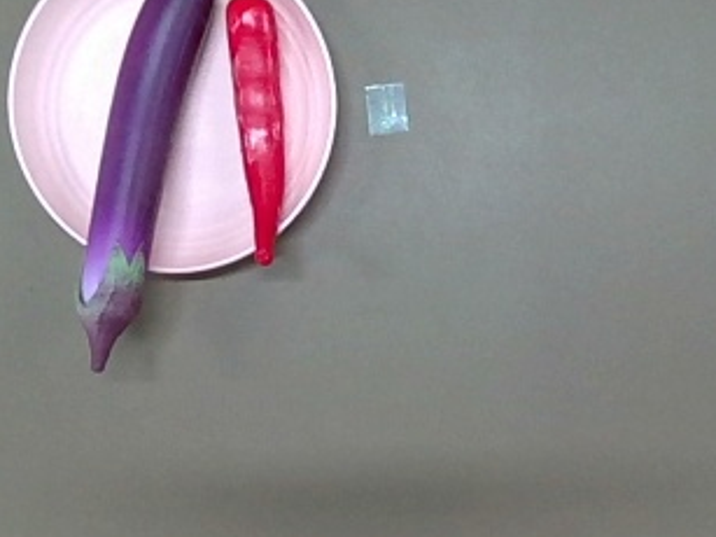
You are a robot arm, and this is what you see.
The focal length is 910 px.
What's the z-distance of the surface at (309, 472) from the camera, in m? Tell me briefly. The camera is 0.571 m from the surface at (309, 472).
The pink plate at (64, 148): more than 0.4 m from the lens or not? Yes.
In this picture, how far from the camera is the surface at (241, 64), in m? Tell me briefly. It's about 0.548 m away.
